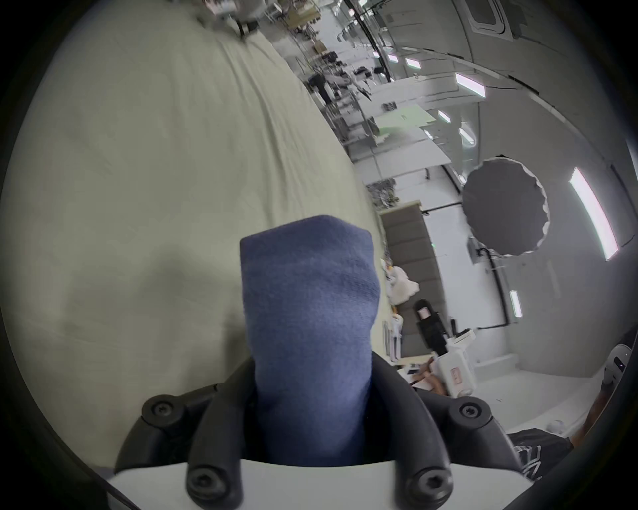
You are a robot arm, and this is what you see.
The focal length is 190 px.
Between the spot at pixel (399, 138) and the spot at pixel (265, 140), how far is it?
Options: 23.1 ft | 13.2 ft | 7.5 ft

13.2 ft

distance from camera to the spot at pixel (363, 125)?
Options: 20.6 ft | 11.4 ft | 6.2 ft | 37.5 ft

11.4 ft

How far off is the spot at pixel (323, 89) from whoever took this picture?
Options: 2.3 ft | 4.4 ft | 8.6 ft | 16.8 ft

8.6 ft

